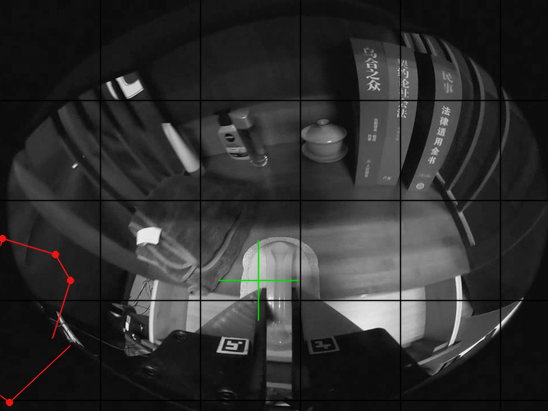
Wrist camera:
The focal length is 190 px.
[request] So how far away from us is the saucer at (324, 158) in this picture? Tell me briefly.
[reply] 31.6 centimetres from the camera.
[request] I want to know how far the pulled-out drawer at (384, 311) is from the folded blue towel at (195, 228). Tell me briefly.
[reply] Straight line: 32.2 centimetres.
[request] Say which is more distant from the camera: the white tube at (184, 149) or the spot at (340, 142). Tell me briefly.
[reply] My answer is the white tube at (184, 149).
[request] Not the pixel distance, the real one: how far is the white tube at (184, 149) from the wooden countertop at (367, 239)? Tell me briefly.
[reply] Roughly 37.6 centimetres in a straight line.
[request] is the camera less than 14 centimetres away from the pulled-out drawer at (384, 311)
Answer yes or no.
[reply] No
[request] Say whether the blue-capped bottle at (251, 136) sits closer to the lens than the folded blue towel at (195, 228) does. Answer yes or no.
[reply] No
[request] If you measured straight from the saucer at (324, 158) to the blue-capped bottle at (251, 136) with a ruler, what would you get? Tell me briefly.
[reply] Roughly 13.6 centimetres in a straight line.
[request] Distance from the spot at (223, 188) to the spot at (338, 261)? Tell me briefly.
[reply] I get 19.2 centimetres.
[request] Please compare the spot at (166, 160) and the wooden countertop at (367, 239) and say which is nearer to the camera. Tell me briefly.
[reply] The wooden countertop at (367, 239) is nearer the lens.
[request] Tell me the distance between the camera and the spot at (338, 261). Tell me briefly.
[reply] It's about 21.5 centimetres away.
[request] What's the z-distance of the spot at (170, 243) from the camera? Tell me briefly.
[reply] Roughly 22.6 centimetres from the viewpoint.
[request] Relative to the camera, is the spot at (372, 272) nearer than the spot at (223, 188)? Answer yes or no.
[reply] Yes
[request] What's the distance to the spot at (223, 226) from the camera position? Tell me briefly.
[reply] About 23.0 centimetres from the camera.
